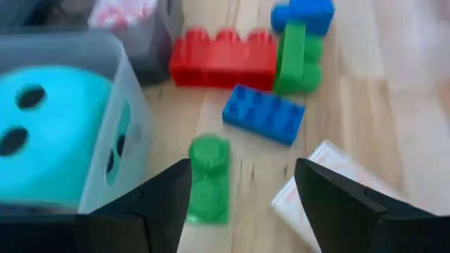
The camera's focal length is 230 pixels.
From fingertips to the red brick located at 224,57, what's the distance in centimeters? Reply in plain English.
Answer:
The distance from the fingertips to the red brick located at 224,57 is 12.7 centimetres.
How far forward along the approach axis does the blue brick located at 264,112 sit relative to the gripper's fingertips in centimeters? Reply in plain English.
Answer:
The along-axis distance from the fingertips to the blue brick located at 264,112 works out to 8.9 centimetres.
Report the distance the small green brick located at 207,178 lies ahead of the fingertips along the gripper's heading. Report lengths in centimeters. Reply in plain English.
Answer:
The forward offset of the small green brick located at 207,178 from the gripper's fingertips along the tool axis is 4.9 centimetres.
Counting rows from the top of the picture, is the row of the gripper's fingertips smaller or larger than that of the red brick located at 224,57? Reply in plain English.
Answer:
The row number is larger for the gripper's fingertips.
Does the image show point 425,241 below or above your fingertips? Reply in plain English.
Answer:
Point 425,241 appears below the fingertips in the image.
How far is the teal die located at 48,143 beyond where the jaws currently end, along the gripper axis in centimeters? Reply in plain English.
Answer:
Along the tool axis, the teal die located at 48,143 sits beyond the tool tip by 1.1 centimetres.
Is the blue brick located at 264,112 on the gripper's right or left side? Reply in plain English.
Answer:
Relative to the gripper, the blue brick located at 264,112 is on the right.
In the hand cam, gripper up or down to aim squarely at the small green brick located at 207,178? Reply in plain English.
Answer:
For the fingers to point right at the small green brick located at 207,178, the wrist-cam view says move down.
